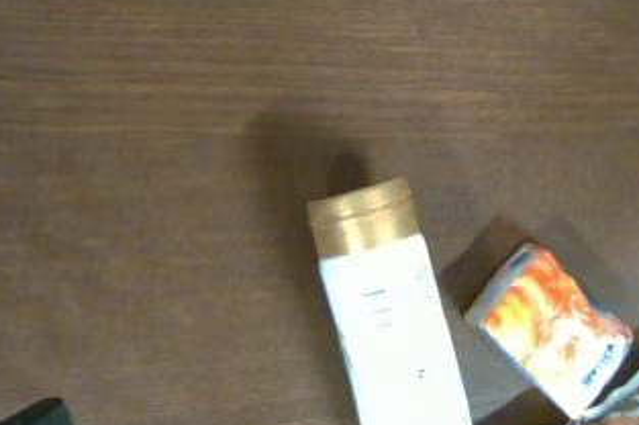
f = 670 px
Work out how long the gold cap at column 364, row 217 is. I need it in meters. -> 0.045 m.
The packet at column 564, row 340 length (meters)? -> 0.079 m.
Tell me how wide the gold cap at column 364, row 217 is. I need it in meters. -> 0.026 m.
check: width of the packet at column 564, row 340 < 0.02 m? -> Nope.
